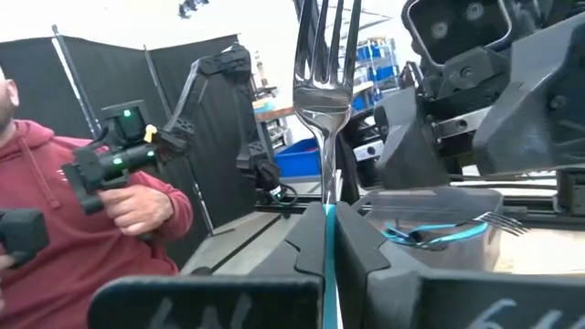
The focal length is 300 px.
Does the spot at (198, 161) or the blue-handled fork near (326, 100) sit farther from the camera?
The spot at (198, 161).
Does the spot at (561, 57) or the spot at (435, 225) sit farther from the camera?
The spot at (435, 225).
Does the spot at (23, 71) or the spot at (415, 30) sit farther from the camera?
The spot at (23, 71).
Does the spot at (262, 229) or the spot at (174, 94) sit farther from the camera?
The spot at (262, 229).
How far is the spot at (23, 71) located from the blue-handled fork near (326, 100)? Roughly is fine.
~185 cm.
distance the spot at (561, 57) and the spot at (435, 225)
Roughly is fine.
~39 cm.
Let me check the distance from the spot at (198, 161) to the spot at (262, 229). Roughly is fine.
~83 cm.
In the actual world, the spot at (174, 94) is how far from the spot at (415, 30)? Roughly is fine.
~226 cm.
